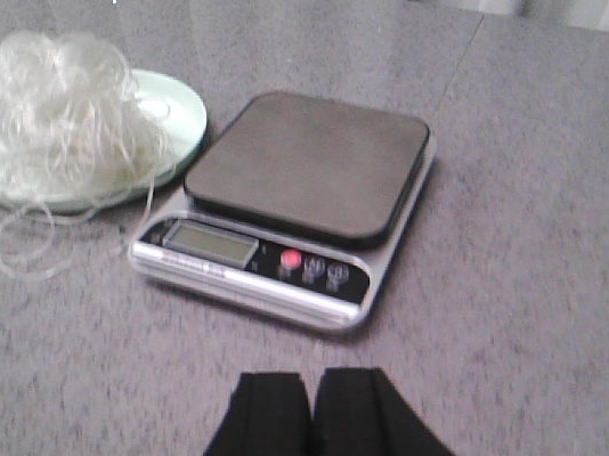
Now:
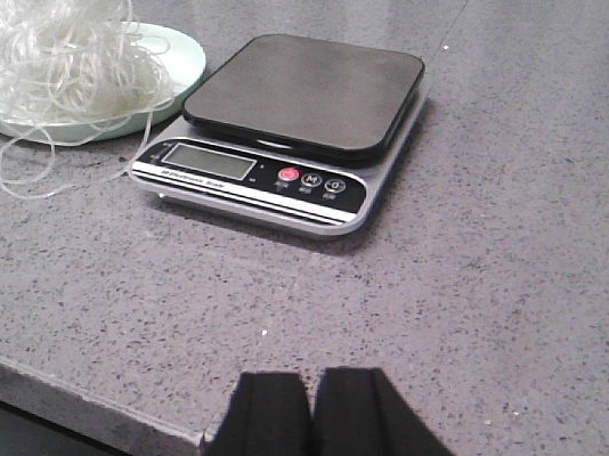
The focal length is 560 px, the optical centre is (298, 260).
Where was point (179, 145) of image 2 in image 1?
[180, 225]
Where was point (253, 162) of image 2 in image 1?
[255, 245]
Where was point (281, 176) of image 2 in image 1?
[283, 261]
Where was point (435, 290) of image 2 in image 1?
[439, 387]
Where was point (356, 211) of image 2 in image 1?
[359, 302]
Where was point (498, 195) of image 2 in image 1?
[504, 273]
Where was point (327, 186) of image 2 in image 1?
[330, 274]
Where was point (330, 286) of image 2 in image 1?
hidden
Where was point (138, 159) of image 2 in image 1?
[139, 239]
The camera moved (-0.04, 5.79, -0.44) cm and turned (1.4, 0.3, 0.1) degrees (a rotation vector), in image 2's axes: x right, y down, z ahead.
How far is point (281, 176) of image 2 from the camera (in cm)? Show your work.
In image 1: (283, 261)
Lens distortion: small
With the camera's turn undone = (283, 261) rotated by (-1.4, -0.3, -0.1) degrees = (280, 275)
Shift in y = 275 − 176 = 99 px
Pixels from centre = 275 − 260 = 15 px
Depth = (focal length × move down − pixels from centre × move ahead) ÷ shift = (560 × 5.79 − 15 × (-0.44)) ÷ 99 = (3242.4 − (-6.6)) ÷ 99 = 3249 ÷ 99 = 32.8 cm
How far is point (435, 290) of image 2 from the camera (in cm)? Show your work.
In image 1: (439, 387)
Lens distortion: small
With the camera's turn undone = (439, 387) rotated by (-1.4, -0.3, -0.1) degrees = (437, 401)
Shift in y = 401 − 290 = 111 px
Pixels from centre = 401 − 260 = 141 px
Depth = (focal length × move down − pixels from centre × move ahead) ÷ shift = (560 × 5.79 − 141 × (-0.44)) ÷ 111 = (3242.4 − (-62.04)) ÷ 111 = 3304.44 ÷ 111 = 29.8 cm
